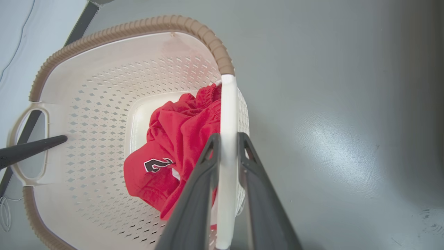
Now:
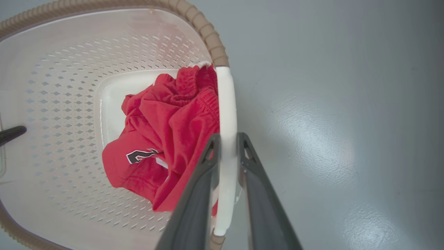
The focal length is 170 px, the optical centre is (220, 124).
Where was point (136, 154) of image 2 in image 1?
[153, 163]
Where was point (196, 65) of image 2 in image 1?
[213, 83]
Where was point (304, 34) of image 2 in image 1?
[321, 52]
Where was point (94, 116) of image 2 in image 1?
[126, 133]
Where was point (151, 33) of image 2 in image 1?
[174, 55]
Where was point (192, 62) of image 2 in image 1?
[212, 82]
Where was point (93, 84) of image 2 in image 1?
[128, 105]
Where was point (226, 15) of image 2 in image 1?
[244, 40]
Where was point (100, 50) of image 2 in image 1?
[133, 73]
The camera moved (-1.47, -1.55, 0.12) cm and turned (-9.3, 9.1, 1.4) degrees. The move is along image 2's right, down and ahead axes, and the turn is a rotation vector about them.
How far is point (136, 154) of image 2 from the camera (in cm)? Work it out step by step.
In image 1: (153, 163)
Lens distortion: small
With the camera's turn undone = (153, 163) rotated by (9.3, -9.1, -1.4) degrees = (122, 139)
Parallax in y = 139 - 154 = -15 px
Pixels from centre = 139 - 124 = 15 px
Depth = (focal length * move down - pixels from centre * move ahead) / parallax = (170 * (-1.55) - 15 * 0.12) / (-15) = (-263.5 - 1.8) / (-15) = -265.3 / (-15) = 17.7 cm
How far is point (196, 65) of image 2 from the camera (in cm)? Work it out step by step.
In image 1: (213, 83)
Lens distortion: small
With the camera's turn undone = (213, 83) rotated by (9.3, -9.1, -1.4) degrees = (183, 52)
Parallax in x = 183 - 196 = -13 px
Pixels from centre = 183 - 220 = -37 px
Depth = (focal length * move right - pixels from centre * move ahead) / parallax = (170 * (-1.47) - (-37) * 0.12) / (-13) = (-249.9 - (-4.44)) / (-13) = -245.46 / (-13) = 18.9 cm
